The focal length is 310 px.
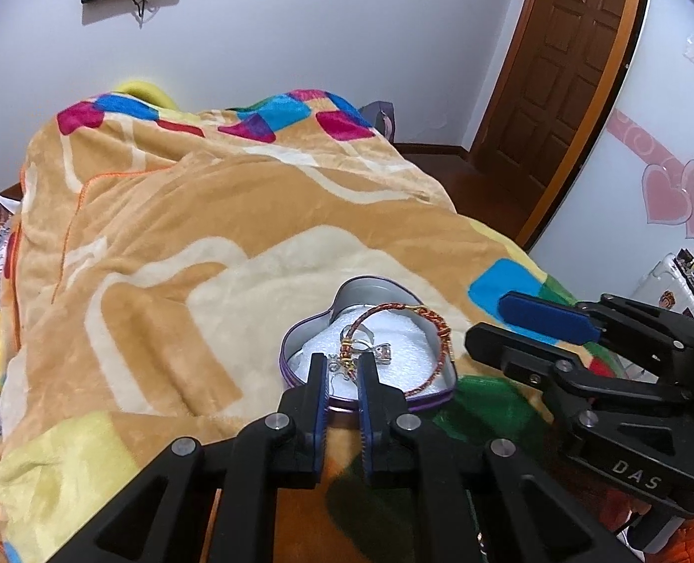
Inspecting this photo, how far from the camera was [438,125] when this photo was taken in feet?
5.935

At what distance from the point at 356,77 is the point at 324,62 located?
206 mm

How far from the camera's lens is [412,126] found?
67.99 inches

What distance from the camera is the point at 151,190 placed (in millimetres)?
285

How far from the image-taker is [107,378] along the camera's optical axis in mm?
139

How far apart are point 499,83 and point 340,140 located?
5.713ft

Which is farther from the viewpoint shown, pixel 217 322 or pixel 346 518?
pixel 217 322

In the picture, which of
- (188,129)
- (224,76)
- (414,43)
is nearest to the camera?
(188,129)

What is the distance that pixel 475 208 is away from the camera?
5.287 feet

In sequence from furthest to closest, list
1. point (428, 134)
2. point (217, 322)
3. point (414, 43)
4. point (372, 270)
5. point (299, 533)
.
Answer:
point (428, 134), point (414, 43), point (372, 270), point (217, 322), point (299, 533)

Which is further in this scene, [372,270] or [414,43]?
[414,43]

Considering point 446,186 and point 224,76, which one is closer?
point 224,76

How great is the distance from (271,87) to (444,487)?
1513 millimetres

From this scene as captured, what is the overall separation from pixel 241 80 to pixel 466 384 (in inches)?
56.12

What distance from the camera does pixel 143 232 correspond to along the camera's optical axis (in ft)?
0.737

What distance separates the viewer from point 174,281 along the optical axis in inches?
8.13

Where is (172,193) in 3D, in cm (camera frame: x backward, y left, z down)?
(-24.6, 16.5, -8.4)

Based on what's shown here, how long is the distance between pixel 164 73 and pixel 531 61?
1999 millimetres

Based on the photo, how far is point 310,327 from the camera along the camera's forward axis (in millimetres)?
181

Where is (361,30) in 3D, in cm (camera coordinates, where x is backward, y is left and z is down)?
(-110.8, -7.0, -121.3)

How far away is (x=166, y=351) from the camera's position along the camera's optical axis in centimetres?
16.9

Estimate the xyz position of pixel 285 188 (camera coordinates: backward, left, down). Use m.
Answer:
(-0.281, 0.059, -0.089)

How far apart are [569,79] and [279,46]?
156.3 centimetres
